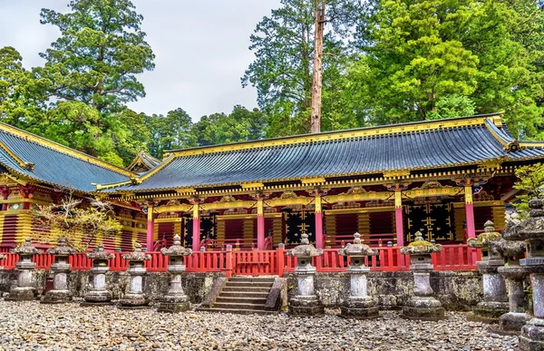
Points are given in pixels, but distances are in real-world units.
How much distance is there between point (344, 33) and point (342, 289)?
26678 millimetres

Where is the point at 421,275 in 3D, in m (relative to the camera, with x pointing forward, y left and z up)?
(11.45, -4.08, -2.73)

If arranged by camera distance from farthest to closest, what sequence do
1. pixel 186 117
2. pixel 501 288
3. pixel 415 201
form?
pixel 186 117
pixel 415 201
pixel 501 288

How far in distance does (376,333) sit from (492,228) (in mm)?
4827

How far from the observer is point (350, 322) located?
1084cm

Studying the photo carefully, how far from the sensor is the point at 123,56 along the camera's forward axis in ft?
129

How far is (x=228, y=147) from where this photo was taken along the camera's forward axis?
2458 cm

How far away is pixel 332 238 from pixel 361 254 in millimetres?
8471

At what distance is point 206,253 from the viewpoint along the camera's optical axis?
611 inches

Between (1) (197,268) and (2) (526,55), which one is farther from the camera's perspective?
(2) (526,55)

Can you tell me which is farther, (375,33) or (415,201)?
(375,33)

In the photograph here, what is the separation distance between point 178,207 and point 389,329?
13.6 meters

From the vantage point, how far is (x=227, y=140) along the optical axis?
5806 centimetres

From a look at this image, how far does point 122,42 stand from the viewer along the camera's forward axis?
40.3 m

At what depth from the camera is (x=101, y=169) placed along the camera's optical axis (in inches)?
1188

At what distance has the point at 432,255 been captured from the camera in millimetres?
13922

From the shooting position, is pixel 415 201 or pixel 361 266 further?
pixel 415 201

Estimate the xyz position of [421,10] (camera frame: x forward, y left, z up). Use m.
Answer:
(28.98, -10.33, 11.43)

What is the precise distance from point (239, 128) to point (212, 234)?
35797 millimetres

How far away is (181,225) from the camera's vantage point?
77.5 feet

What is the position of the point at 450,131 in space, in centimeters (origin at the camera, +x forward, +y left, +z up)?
(1995, -850, 212)

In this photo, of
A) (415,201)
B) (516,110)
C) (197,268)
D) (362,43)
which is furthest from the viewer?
(362,43)

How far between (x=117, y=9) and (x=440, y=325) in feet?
138
